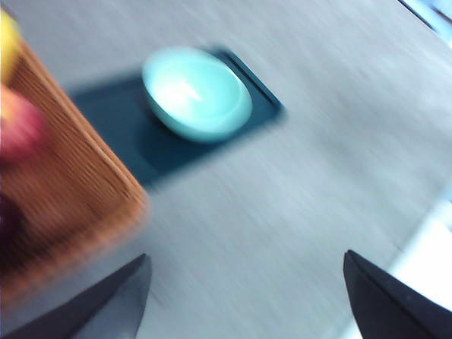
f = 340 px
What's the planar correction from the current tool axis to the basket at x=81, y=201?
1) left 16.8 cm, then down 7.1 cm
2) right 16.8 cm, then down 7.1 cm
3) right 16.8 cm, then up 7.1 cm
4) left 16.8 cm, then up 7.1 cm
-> 1) left 16.8 cm, then down 7.1 cm
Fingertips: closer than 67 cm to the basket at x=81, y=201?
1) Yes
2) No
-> 1) Yes
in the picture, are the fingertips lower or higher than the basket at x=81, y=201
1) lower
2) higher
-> 1) lower
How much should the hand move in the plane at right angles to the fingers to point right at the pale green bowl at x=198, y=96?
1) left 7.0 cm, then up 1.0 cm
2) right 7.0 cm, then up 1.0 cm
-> 1) left 7.0 cm, then up 1.0 cm
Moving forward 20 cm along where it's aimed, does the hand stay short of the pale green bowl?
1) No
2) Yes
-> 2) Yes
